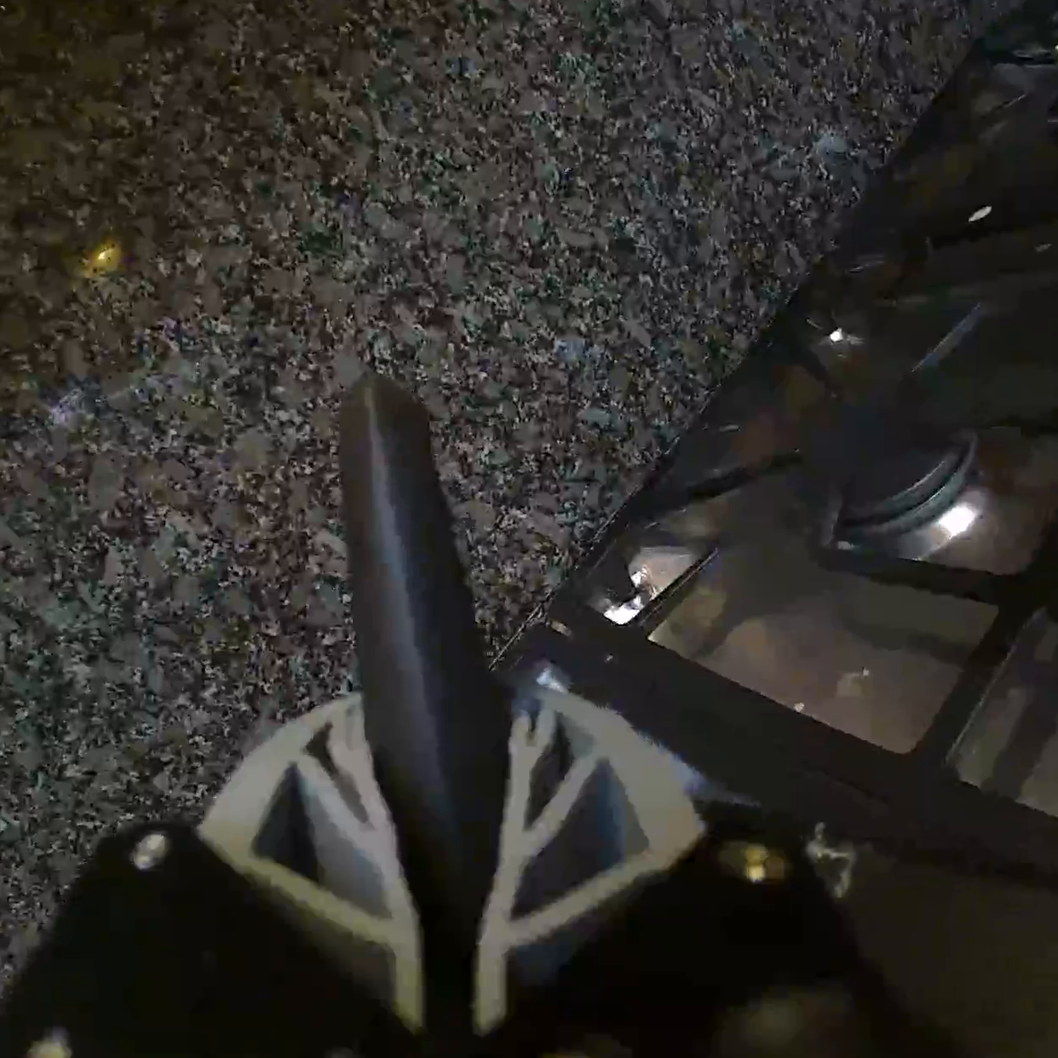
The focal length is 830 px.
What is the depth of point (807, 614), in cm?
31.8
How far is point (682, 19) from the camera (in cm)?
53.5
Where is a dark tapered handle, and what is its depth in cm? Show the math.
Position in the image: (399, 540)
Opposite edges: (358, 685), (484, 648)
Size in pixels = √((484 - 358)² + (685 - 648)²) = 131 px
Real size ≈ 1.7 cm
Depth = focal length · real size / size in pixels = 830 · 1.7 / 131 = 10.8 cm
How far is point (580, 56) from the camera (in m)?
0.510
